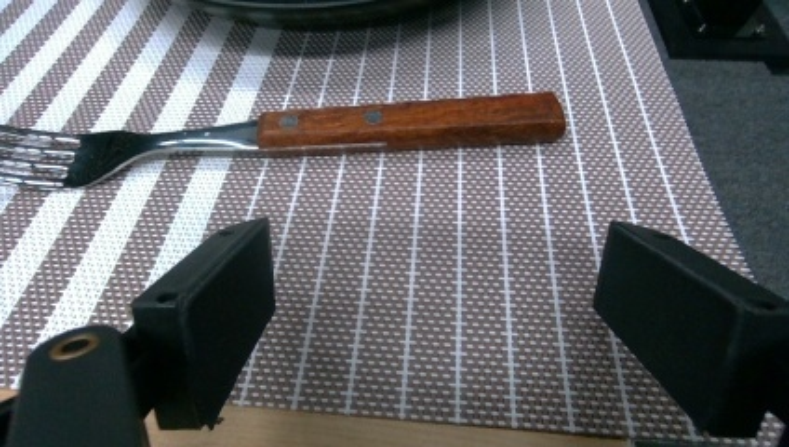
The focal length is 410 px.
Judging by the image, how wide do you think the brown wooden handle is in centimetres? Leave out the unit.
1.4
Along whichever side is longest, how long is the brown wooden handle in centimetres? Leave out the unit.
9.8
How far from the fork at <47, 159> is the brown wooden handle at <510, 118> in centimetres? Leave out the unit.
15.7
